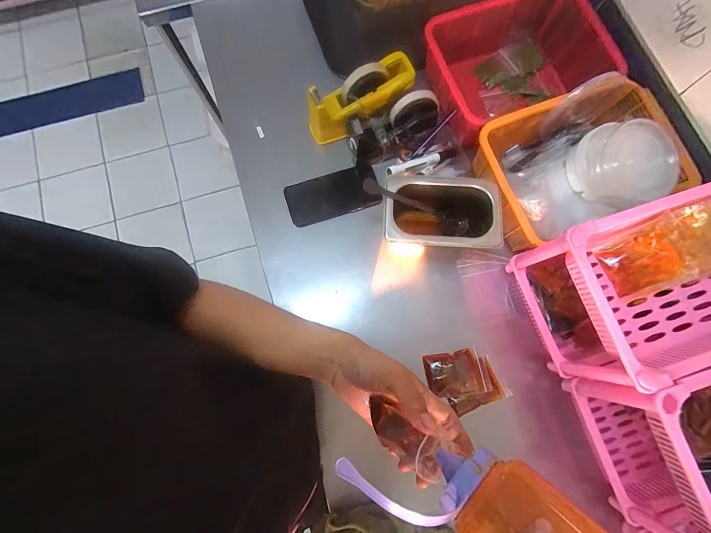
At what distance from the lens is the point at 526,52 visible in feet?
2.148

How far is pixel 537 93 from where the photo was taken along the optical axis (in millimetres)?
626

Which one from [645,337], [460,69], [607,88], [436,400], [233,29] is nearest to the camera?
[436,400]

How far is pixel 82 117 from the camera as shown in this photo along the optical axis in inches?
66.06

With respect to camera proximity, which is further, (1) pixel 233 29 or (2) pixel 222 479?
(1) pixel 233 29

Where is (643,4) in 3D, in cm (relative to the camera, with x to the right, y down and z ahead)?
(44.7, -40.6, 50.7)

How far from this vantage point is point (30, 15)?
5.377 ft

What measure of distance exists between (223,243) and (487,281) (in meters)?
1.482

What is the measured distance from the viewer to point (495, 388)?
1.722ft

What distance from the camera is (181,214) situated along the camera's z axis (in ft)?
5.165

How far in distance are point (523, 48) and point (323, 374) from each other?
73.0 cm

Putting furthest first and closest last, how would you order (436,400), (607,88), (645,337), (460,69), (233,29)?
(233,29)
(460,69)
(607,88)
(645,337)
(436,400)

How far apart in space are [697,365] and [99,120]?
2.347m

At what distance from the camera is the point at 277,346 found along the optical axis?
0.360 metres

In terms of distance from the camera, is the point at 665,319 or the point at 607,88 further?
the point at 607,88

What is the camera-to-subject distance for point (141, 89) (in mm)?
1715

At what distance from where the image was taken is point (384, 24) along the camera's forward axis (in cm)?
71.0

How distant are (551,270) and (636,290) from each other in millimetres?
117

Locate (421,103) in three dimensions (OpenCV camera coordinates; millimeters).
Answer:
(108, -267, 535)

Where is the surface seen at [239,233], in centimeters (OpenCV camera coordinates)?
(-60.4, -17.1, 170.2)

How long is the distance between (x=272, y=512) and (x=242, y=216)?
56.38 inches

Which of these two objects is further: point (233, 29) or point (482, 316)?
point (233, 29)

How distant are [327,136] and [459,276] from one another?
352 millimetres
